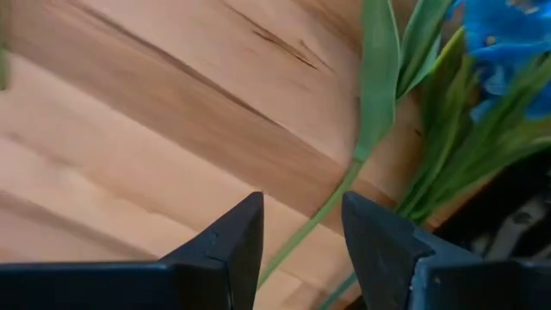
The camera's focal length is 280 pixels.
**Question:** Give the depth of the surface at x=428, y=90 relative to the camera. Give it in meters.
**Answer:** 0.156 meters.

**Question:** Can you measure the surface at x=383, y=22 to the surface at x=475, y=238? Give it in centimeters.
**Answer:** 15.1 centimeters.

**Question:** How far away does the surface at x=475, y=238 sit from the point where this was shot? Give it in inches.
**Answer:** 7.2 inches.

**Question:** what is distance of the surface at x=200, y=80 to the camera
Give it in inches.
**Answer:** 6.0 inches.

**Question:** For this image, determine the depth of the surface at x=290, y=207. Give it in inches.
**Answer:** 7.6 inches.

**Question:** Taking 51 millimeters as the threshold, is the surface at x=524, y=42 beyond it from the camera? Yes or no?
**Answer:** Yes.

